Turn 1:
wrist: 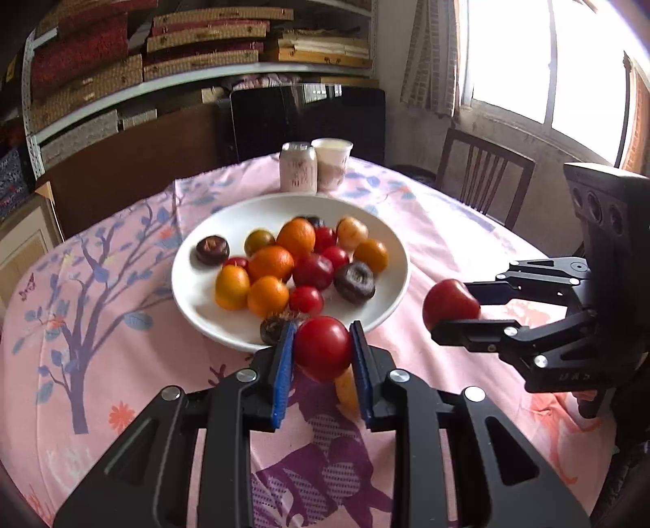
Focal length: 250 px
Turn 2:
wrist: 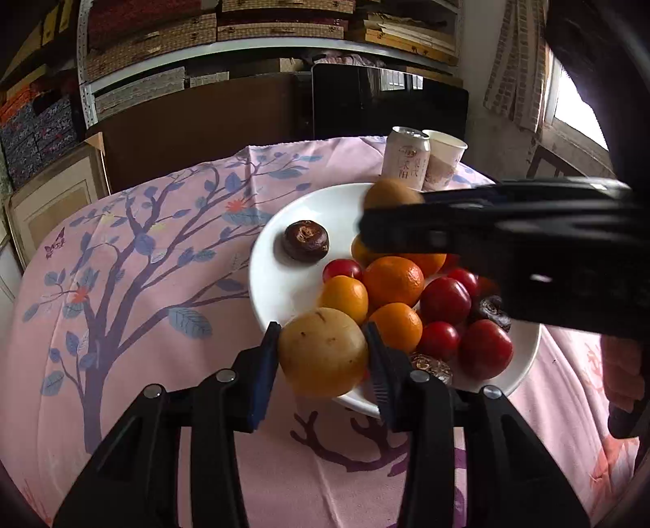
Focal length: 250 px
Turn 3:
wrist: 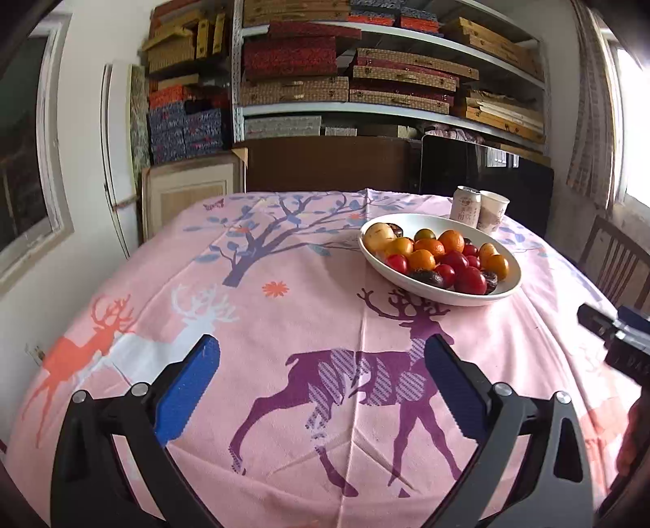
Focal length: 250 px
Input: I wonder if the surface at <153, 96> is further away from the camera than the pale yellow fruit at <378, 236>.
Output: yes
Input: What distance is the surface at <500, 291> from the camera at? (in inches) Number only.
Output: 10.6
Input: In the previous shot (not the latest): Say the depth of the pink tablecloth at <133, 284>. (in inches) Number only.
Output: 7.8
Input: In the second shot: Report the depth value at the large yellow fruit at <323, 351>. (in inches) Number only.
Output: 3.8
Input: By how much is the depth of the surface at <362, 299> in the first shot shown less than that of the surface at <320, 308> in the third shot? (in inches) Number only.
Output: 1.8
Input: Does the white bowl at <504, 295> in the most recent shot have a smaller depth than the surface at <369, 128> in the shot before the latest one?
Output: yes
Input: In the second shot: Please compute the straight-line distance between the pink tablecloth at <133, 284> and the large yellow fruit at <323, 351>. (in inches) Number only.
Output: 8.4
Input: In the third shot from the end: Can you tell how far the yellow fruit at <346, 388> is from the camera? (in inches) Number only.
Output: 6.3
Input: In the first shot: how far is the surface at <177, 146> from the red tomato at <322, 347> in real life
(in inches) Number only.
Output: 42.8
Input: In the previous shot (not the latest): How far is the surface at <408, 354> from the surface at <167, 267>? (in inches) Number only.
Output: 9.1
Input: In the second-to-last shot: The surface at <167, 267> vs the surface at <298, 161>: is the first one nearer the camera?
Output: yes
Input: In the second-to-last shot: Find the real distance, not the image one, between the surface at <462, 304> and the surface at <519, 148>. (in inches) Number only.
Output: 57.0
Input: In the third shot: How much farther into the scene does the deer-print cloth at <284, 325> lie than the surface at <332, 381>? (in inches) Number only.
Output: 2.2
